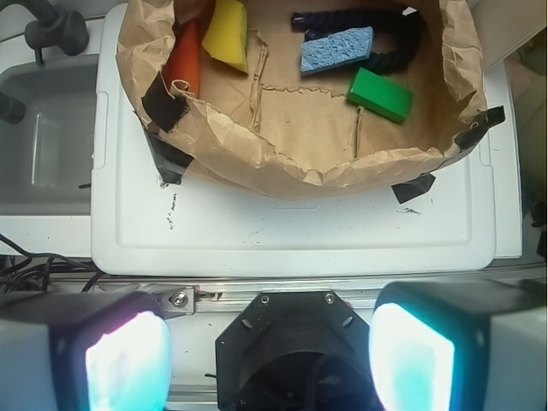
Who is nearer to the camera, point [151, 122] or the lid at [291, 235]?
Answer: point [151, 122]
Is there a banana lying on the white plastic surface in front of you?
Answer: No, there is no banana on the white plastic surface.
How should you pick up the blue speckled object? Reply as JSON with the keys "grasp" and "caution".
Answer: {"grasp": "Close the fingers gently across its narrower sides from above", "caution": "Avoid catching the dark, curved object beside it or the paper underneath"}
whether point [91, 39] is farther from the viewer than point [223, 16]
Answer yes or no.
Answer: Yes.
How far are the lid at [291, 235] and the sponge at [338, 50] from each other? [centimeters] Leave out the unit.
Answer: 17.8
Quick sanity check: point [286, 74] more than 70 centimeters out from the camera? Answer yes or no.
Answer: No.
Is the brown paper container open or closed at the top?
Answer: The brown paper container is open at the top.
